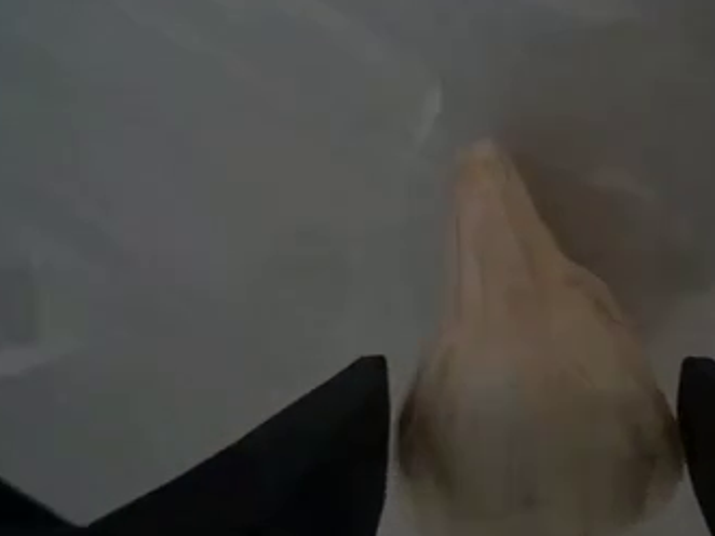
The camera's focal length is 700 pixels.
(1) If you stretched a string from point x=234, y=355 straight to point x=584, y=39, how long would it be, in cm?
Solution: Straight line: 10.8 cm.
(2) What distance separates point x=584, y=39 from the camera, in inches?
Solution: Somewhere near 4.2 in.
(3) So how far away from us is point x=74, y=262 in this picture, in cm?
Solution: Maybe 18.2 cm.
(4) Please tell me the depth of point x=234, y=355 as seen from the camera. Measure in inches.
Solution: 6.8 in.
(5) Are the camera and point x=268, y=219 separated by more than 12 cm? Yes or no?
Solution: Yes
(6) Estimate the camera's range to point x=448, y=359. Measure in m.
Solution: The depth is 0.096 m.
